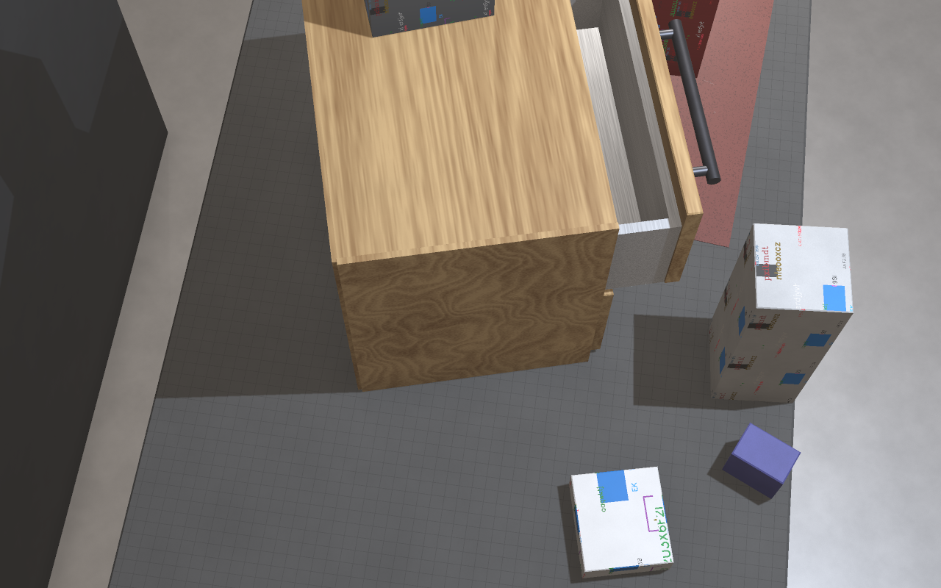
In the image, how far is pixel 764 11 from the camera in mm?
1342

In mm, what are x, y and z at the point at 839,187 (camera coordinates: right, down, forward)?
(560, -162, 2047)

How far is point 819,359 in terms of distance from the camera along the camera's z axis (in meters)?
1.080

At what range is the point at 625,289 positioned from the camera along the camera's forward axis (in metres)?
1.219

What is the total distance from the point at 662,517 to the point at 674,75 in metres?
0.447

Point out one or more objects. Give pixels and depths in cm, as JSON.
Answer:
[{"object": "block", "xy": [761, 461], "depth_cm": 110.5}]

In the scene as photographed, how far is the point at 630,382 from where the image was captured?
1182 millimetres

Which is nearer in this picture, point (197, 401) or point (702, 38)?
point (197, 401)

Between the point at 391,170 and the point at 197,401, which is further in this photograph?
the point at 197,401

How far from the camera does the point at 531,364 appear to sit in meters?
1.176

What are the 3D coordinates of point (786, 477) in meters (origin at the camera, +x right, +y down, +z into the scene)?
(0.270, 0.156, 1.148)

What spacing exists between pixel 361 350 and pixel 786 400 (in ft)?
1.231

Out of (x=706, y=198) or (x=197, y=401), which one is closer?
(x=197, y=401)

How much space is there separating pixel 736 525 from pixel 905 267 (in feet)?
3.234

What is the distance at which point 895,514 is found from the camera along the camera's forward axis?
1.841 meters

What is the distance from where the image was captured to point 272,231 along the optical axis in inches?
48.85

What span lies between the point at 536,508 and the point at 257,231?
14.22 inches

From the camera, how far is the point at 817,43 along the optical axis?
2152 millimetres
